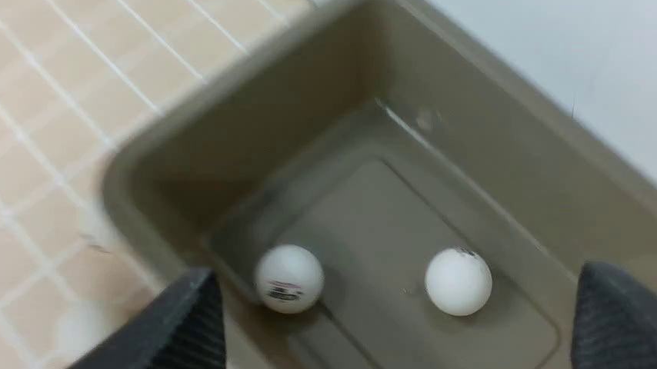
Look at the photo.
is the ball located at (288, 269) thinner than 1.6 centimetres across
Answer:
no
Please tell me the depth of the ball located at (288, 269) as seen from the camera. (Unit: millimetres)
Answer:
404
